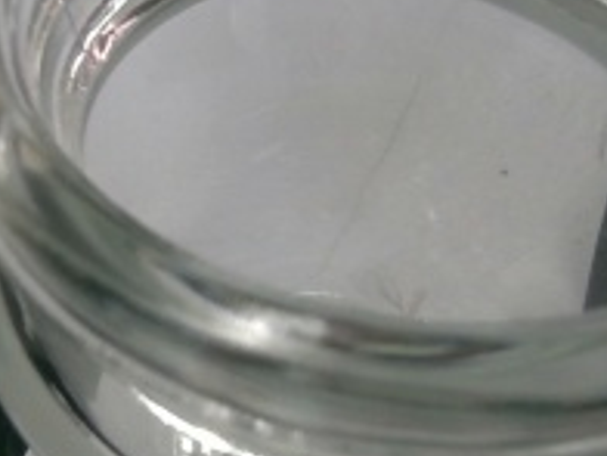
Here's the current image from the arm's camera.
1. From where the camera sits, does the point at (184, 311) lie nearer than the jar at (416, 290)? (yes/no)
Yes
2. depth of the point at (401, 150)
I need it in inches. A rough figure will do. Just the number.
9
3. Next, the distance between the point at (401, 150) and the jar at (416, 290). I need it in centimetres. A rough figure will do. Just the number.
5
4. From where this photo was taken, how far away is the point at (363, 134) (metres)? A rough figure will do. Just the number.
0.22
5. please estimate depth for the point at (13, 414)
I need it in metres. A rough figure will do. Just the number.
0.07
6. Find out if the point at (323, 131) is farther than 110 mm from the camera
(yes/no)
Yes
